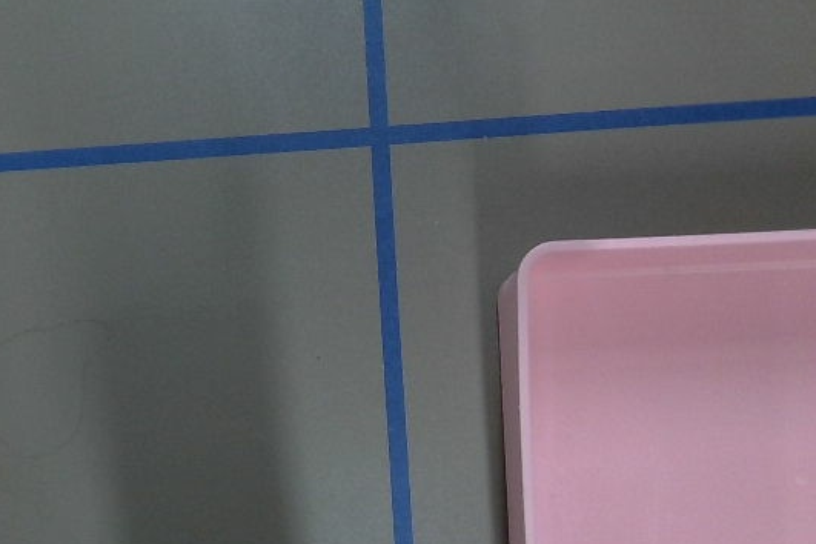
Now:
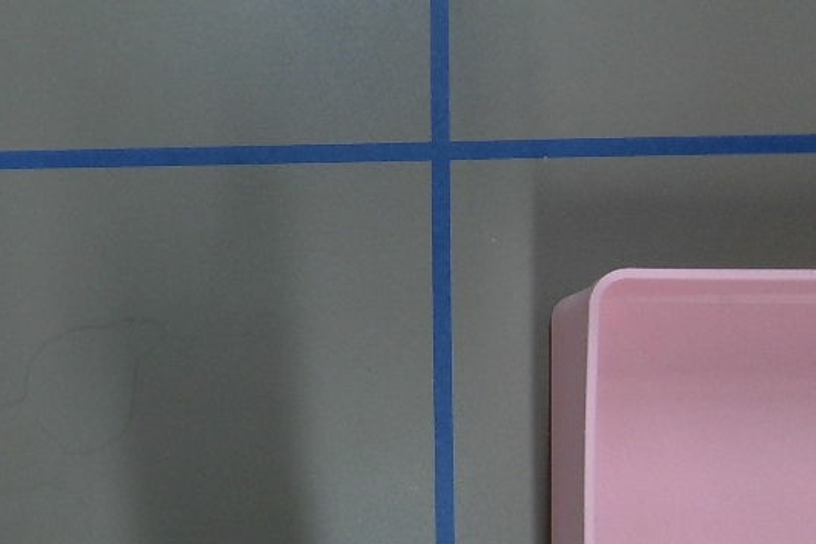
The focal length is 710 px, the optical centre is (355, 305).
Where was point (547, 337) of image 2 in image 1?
[495, 317]
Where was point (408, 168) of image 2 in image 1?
[347, 154]
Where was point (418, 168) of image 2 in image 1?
[358, 154]
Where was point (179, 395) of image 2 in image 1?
[130, 394]
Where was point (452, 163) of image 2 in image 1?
[392, 148]
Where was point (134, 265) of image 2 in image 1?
[79, 265]
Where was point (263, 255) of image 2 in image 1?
[207, 250]
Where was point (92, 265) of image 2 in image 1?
[37, 268]
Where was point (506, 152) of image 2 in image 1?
[445, 135]
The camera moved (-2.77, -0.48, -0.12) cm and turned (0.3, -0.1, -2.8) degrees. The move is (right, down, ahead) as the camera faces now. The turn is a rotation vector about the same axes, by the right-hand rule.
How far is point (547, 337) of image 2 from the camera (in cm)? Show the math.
In image 1: (495, 317)
Lens distortion: small
Corrected for the turn = (495, 317) rotated by (-0.3, 0.1, 2.8) degrees = (495, 328)
Parallax in x = 495 − 547 = -52 px
Pixels from centre = 495 − 355 = 140 px
Depth = (focal length × move right − pixels from centre × move ahead) ÷ parallax = (710 × (-2.77) − 140 × (-0.12)) ÷ (-52) = (-1966.7 − (-16.8)) ÷ (-52) = -1949.9 ÷ (-52) = 37.5 cm
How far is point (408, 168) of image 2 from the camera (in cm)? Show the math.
In image 1: (347, 154)
Lens distortion: small
Corrected for the turn = (347, 154) rotated by (-0.3, 0.1, 2.8) degrees = (356, 158)
Parallax in x = 356 − 408 = -52 px
Pixels from centre = 356 − 355 = 1 px
Depth = (focal length × move right − pixels from centre × move ahead) ÷ parallax = (710 × (-2.77) − 1 × (-0.12)) ÷ (-52) = (-1966.7 − (-0.12)) ÷ (-52) = -1966.58 ÷ (-52) = 37.8 cm
